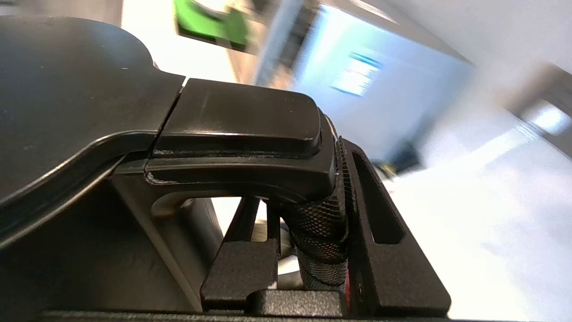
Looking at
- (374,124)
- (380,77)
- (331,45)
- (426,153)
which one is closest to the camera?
(331,45)

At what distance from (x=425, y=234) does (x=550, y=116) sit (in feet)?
1.01

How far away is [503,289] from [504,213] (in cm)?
13.7

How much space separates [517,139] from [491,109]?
0.08 m

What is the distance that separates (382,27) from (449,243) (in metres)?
0.45

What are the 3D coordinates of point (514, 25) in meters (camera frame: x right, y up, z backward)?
(0.434, 0.264, -0.537)

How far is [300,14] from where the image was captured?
1.458ft

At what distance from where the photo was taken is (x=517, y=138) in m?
0.52

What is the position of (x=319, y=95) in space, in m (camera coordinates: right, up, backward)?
(0.053, 0.109, -0.461)

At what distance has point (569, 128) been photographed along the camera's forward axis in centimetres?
45.4

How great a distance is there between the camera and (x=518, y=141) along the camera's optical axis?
20.30 inches

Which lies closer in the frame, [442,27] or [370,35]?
[370,35]

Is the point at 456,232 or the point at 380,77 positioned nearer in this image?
the point at 380,77

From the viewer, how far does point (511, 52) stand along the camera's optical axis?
0.54 m

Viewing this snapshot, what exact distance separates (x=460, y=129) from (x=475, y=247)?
246 millimetres

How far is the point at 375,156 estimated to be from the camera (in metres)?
0.65

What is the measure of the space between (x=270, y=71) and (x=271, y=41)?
0.165ft

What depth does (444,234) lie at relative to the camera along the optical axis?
602 millimetres

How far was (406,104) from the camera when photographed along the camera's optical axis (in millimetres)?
568

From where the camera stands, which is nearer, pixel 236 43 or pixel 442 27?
pixel 442 27

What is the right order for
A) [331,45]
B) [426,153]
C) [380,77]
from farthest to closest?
[426,153]
[380,77]
[331,45]

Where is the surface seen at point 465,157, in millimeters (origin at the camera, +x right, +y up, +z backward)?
(374, 12, -593)

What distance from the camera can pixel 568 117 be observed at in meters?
0.46
